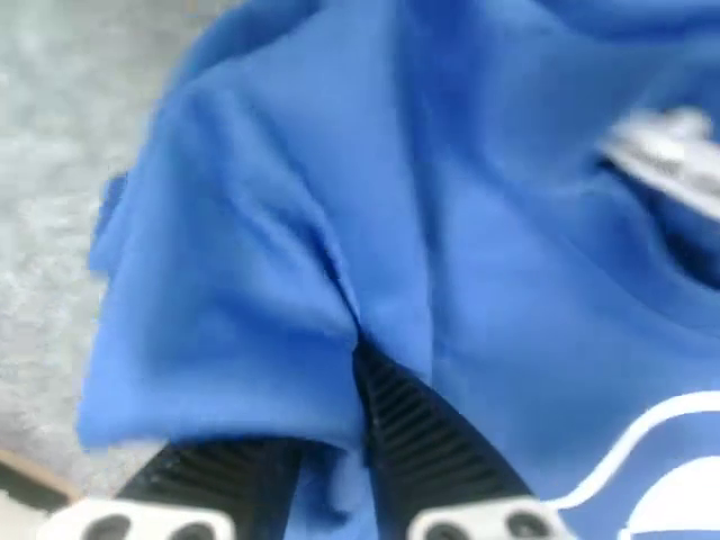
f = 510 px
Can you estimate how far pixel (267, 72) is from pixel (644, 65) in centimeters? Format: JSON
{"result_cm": 6.7}
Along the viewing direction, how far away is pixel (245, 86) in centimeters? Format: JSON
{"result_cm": 9.4}
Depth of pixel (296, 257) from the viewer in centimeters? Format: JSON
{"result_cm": 10.8}
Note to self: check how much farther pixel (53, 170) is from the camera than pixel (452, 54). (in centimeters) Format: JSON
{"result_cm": 2.5}
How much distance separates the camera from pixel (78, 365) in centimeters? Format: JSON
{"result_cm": 15.1}
